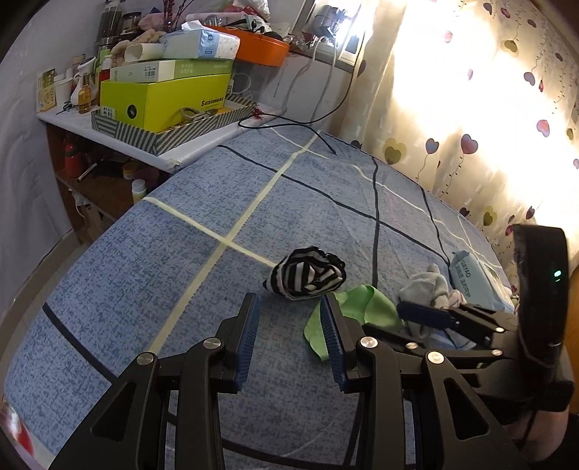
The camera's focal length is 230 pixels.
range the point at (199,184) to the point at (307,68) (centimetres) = 55.5
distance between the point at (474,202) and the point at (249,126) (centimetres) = 74.2
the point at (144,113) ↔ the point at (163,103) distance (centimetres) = 4.0
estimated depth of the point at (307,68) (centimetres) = 54.9
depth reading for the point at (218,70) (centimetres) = 37.1
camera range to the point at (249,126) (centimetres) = 45.9
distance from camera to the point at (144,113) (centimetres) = 26.3
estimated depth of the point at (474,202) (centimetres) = 58.1
